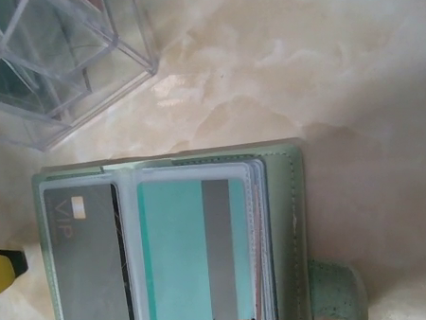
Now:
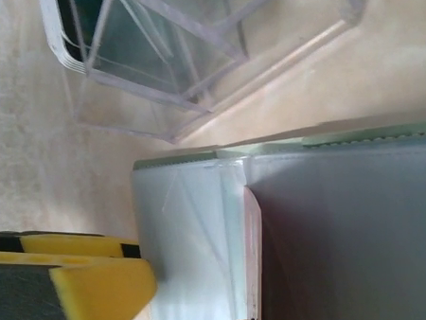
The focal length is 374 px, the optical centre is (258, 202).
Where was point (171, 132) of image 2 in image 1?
[42, 142]
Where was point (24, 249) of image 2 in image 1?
out of view
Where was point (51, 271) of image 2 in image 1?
out of view
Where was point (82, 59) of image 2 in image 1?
out of view
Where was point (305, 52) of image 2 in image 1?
[129, 88]
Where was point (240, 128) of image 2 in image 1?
[93, 137]
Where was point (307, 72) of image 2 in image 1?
[131, 100]
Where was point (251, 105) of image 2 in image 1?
[99, 121]
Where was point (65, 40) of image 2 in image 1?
out of view
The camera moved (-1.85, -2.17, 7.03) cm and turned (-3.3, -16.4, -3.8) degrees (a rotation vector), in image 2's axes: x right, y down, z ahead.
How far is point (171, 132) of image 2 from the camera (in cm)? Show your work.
Match in image 1: (42, 142)
Lens distortion: small
Without the rotation = (42, 142) rotated by (3.3, 16.4, 3.8) degrees = (170, 118)
Parallax in y = 118 - 132 = -14 px
Pixels from centre = 118 - 202 = -84 px
Depth = (focal length * move down - pixels from centre * move ahead) / parallax = (374 * (-2.17) - (-84) * 7.03) / (-14) = (-811.58 - (-590.52)) / (-14) = -221.06 / (-14) = 15.8 cm
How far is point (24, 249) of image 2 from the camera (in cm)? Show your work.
Match in image 1: out of view, so can't triangulate
Depth ~ 17.0 cm
